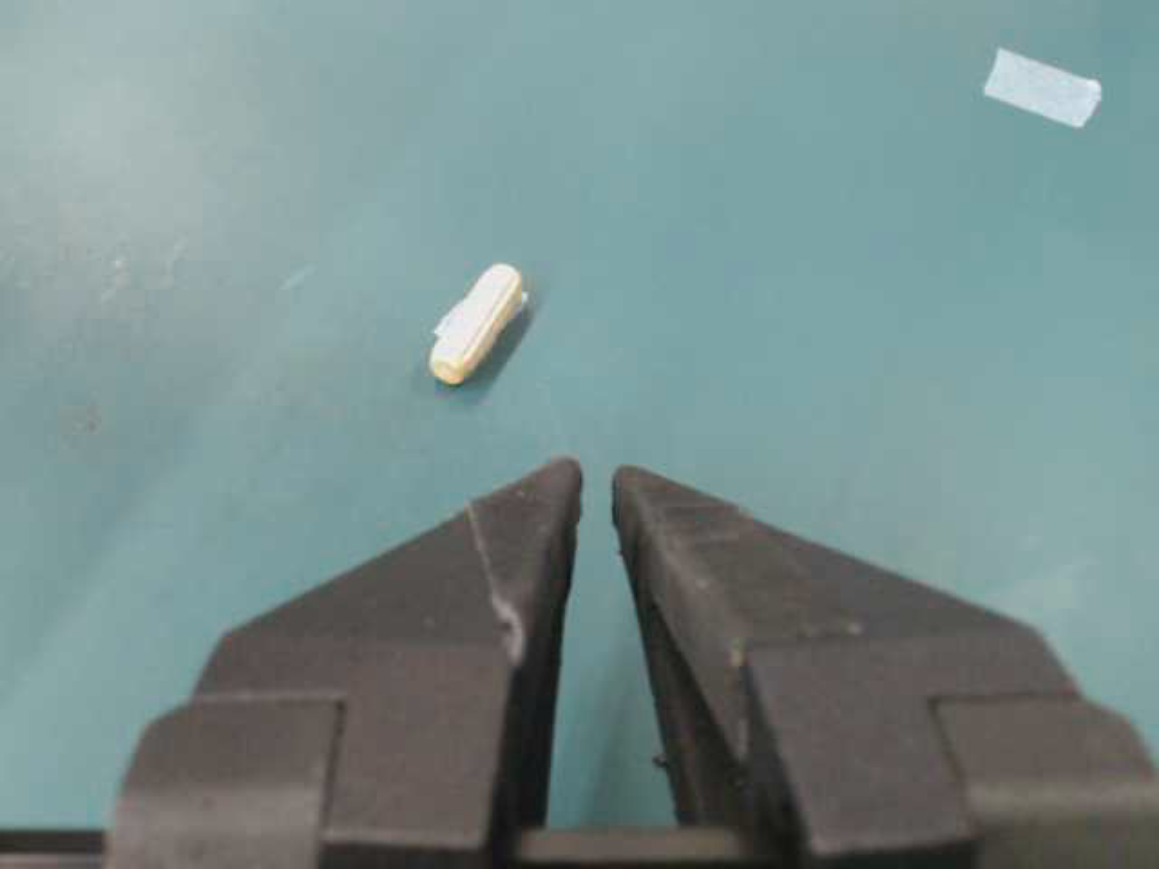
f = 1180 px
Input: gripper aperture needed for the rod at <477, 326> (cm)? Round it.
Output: 1
